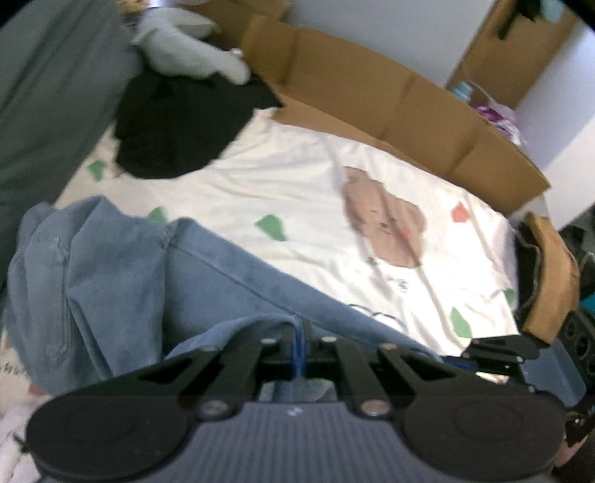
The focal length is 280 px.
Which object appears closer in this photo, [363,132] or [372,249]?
[372,249]

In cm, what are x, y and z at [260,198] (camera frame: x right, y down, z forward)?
(-6.1, -9.8, 45.8)

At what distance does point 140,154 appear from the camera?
395 mm

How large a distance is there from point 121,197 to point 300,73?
1.735 ft

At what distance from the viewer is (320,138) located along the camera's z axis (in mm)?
556

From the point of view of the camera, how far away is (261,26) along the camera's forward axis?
0.493 metres

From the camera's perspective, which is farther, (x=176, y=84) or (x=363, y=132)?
(x=363, y=132)

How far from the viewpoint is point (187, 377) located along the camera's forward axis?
71 mm

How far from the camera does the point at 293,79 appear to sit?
0.628 m

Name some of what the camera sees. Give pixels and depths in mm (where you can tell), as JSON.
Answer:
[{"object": "bedsheet", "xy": [290, 193], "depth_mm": 477}, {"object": "black garment", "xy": [177, 123], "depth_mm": 397}, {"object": "brown bear", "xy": [383, 219], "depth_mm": 506}, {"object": "blue garment", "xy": [156, 268]}]

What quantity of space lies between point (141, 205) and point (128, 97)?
0.706ft

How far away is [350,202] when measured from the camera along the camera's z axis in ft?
1.645

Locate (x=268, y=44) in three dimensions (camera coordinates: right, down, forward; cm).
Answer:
(-7.3, -53.8, 54.2)

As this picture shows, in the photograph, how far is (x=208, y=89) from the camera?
0.408 metres

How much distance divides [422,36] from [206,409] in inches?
28.33

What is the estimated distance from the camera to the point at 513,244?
569 mm

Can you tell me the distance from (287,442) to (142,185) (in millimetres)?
465

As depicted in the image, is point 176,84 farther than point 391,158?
No
